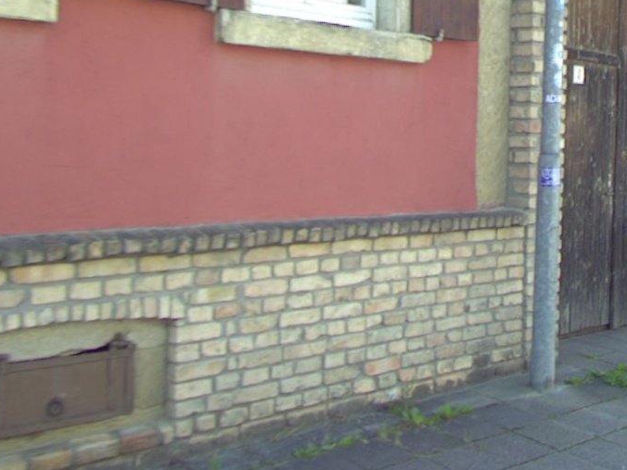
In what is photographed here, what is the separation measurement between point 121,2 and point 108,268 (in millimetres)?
1047

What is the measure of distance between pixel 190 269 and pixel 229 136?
2.00 feet

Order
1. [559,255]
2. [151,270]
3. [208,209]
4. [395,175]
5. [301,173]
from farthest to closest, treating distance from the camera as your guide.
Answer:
[559,255] > [395,175] > [301,173] > [208,209] > [151,270]

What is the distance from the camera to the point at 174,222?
4055 millimetres

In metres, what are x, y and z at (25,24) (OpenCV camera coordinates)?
(-1.09, -0.77, 3.57)

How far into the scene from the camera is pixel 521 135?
552cm

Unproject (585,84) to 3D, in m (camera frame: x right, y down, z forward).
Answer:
(1.95, -1.03, 6.39)

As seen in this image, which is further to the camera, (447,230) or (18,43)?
(447,230)

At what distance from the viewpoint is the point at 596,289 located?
263 inches

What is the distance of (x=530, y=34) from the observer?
17.7 ft

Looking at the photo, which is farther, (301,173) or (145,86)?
(301,173)

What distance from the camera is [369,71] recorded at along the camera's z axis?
4713mm

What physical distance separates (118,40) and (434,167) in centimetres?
197

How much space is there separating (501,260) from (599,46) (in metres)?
2.09

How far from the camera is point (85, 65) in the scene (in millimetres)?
3754

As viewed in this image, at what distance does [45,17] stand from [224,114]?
91 centimetres

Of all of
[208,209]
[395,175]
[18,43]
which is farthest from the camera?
[395,175]

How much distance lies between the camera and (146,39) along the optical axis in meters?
3.90

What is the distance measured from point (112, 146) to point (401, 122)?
1.66m

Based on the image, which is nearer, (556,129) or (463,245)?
(463,245)

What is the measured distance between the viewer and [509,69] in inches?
214

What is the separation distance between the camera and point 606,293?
676cm

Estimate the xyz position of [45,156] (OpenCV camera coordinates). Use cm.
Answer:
(-103, -30, 367)
